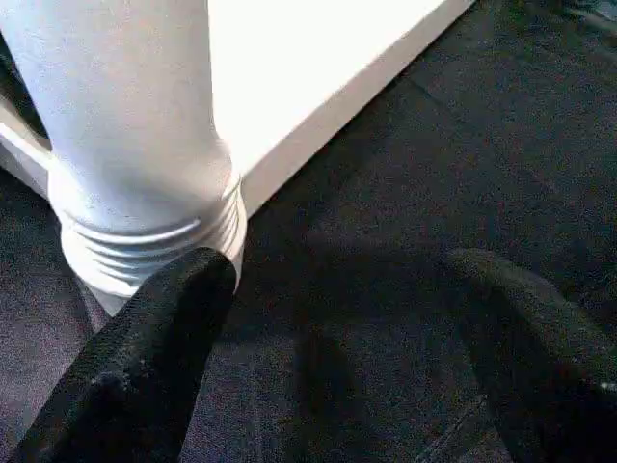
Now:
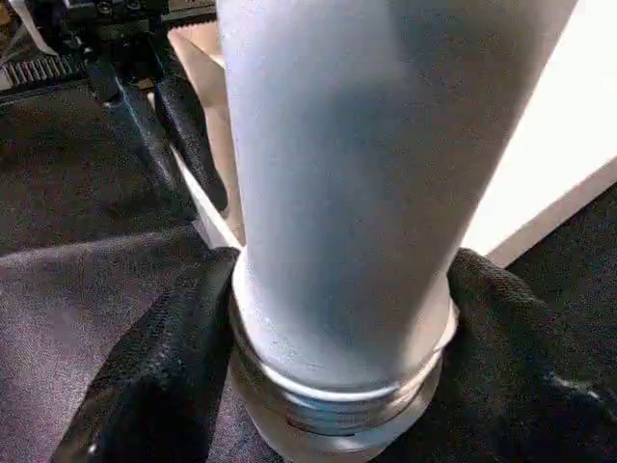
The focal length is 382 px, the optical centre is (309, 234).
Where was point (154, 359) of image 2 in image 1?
on the gripper
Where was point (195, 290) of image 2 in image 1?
on the gripper
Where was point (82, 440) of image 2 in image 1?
on the gripper
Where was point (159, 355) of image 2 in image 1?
on the gripper
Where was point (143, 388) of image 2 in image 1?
on the gripper
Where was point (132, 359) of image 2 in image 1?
on the gripper
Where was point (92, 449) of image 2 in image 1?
on the gripper
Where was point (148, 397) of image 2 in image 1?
on the gripper
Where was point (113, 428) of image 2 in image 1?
on the gripper
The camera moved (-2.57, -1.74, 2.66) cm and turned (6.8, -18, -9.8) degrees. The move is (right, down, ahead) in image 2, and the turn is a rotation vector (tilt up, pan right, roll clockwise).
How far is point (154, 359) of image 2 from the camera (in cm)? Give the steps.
In image 1: it moves with the camera, so can't triangulate
Depth by eye ≈ 6.2 cm
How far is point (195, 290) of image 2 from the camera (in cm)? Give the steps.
In image 1: it moves with the camera, so can't triangulate
Depth by eye ≈ 7.8 cm
